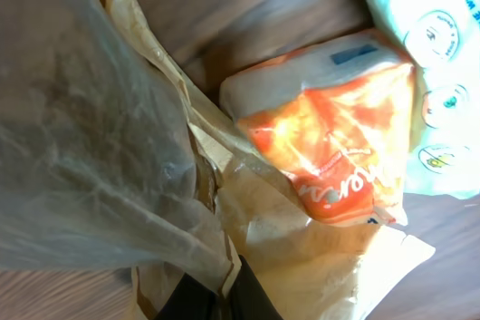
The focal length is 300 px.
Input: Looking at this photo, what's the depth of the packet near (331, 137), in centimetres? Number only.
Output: 9.0
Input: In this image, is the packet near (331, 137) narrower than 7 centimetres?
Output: yes
